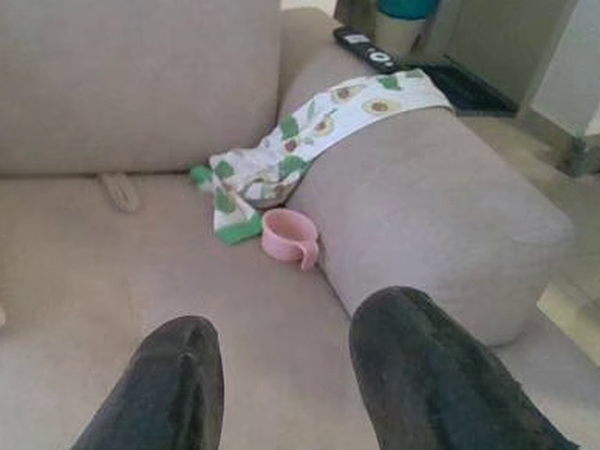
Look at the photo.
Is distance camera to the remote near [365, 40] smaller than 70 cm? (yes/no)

No

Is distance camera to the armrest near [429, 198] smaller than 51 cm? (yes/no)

No

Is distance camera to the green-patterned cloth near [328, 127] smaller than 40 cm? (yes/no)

No

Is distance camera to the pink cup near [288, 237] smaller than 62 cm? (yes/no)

No

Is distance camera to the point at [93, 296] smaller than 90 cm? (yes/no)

Yes

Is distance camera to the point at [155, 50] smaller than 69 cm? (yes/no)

No

